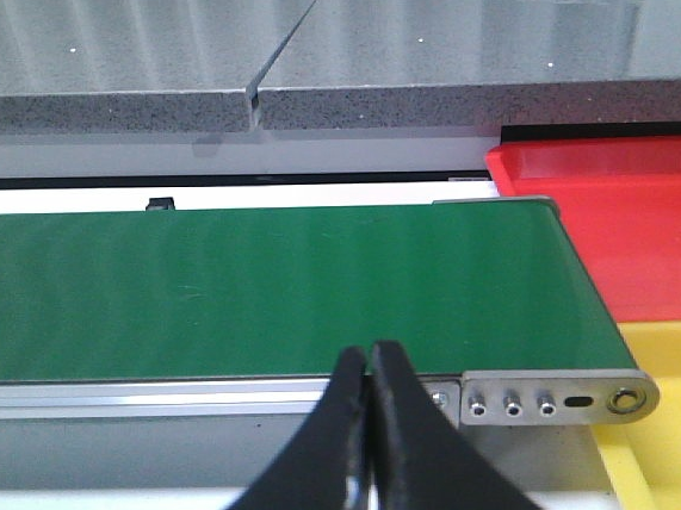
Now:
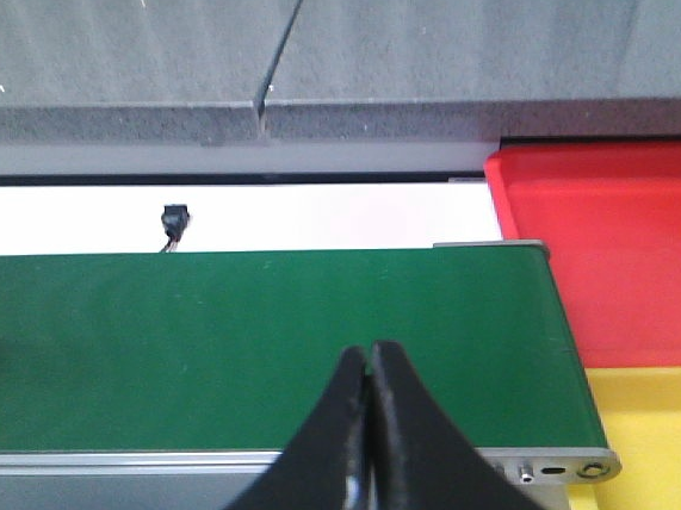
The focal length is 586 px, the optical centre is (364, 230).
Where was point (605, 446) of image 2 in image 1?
[636, 368]
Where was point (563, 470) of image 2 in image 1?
[590, 400]
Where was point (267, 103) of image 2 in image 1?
[261, 90]
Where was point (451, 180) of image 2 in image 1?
[451, 179]
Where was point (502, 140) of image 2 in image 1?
[503, 132]
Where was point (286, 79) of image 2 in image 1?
[281, 73]
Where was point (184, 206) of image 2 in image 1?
[170, 198]
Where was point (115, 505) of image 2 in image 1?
[64, 473]
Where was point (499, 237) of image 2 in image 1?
hidden
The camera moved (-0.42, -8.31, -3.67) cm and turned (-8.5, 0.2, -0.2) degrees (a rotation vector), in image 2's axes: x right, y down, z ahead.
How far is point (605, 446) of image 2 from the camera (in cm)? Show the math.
Same point in image 1: (636, 368)
Lens distortion: small
With the camera's turn undone = (636, 368) rotated by (8.5, -0.2, 0.2) degrees = (627, 279)
Parallax in y = 279 − 446 = -167 px
Pixels from centre = 279 − 230 = 49 px
Depth = (focal length × move down − pixels from centre × move ahead) ÷ parallax = (586 × (-8.31) − 49 × (-3.67)) ÷ (-167) = (-4869.66 − (-179.83)) ÷ (-167) = -4689.83 ÷ (-167) = 28.1 cm
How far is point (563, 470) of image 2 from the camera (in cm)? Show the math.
Same point in image 1: (590, 400)
Lens distortion: small
With the camera's turn undone = (590, 400) rotated by (8.5, -0.2, 0.2) degrees = (580, 310)
Parallax in y = 310 − 470 = -160 px
Pixels from centre = 310 − 230 = 80 px
Depth = (focal length × move down − pixels from centre × move ahead) ÷ parallax = (586 × (-8.31) − 80 × (-3.67)) ÷ (-160) = (-4869.66 − (-293.6)) ÷ (-160) = -4576.06 ÷ (-160) = 28.6 cm
